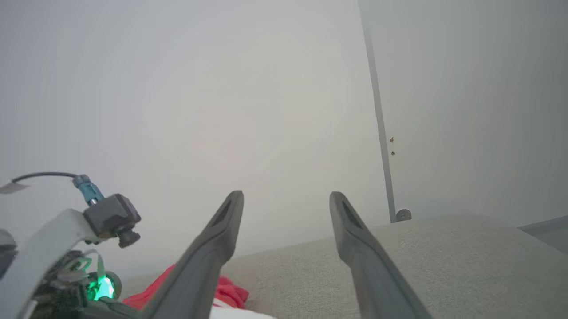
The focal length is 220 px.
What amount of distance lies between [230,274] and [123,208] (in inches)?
10.38

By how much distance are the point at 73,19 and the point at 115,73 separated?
164mm

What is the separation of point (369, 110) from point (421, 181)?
0.842ft

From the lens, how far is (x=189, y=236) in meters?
0.613

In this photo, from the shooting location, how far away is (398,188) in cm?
60.3

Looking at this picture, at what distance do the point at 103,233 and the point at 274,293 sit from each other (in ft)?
0.775

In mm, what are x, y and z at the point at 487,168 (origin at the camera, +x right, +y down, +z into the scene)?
(565, 27, 587)

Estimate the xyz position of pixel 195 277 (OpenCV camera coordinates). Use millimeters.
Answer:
(-27, 37, 68)

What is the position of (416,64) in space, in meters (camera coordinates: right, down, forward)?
(0.329, -0.234, 0.532)

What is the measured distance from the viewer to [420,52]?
1.726 feet

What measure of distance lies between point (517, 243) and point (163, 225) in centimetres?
73.9

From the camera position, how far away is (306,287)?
0.317 metres

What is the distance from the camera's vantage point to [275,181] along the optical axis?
575 mm

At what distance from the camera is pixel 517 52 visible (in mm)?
521

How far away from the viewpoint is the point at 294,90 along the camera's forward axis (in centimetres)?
52.5

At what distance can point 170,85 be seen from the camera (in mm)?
525

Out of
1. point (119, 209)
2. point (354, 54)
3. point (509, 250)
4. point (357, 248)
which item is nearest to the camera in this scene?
point (357, 248)

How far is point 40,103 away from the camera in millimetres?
531

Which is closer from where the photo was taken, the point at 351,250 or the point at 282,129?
the point at 351,250

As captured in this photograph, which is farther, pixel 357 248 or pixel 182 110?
pixel 182 110

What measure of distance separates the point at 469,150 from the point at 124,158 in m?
0.907

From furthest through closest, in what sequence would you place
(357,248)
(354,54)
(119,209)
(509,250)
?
(354,54)
(509,250)
(119,209)
(357,248)

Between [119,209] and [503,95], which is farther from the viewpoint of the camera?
[503,95]
